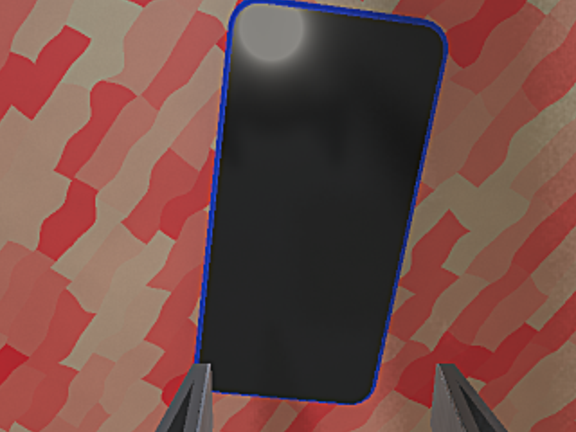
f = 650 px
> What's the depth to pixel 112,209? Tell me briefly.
Looks like 9.6in.
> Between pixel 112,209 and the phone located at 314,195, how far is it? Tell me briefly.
About 3.0in.
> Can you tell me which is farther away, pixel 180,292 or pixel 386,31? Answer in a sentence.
Pixel 180,292 lies farther out.
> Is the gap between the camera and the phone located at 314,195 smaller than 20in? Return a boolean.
True
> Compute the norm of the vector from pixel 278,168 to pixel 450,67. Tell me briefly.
Close to 2.8in.
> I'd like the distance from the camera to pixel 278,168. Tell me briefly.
Somewhere near 9.2in.
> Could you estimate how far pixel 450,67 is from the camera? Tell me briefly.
Roughly 9.1in from the viewpoint.
